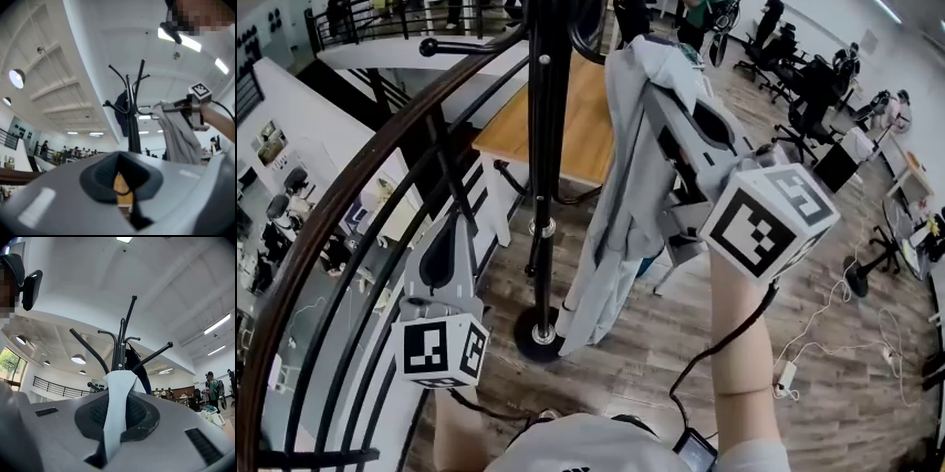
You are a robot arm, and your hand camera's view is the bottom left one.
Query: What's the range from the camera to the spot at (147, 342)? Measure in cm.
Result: roughly 137.8 cm
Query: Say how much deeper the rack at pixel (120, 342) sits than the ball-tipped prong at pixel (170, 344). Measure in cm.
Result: roughly 7.6 cm
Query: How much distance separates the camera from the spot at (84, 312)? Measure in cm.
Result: roughly 97.6 cm
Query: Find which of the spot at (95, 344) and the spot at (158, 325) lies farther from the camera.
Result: the spot at (95, 344)
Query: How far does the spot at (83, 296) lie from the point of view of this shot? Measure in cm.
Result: roughly 114.9 cm
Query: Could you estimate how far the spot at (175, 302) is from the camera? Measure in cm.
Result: roughly 151.0 cm
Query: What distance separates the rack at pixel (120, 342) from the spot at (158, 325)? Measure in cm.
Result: roughly 262.3 cm
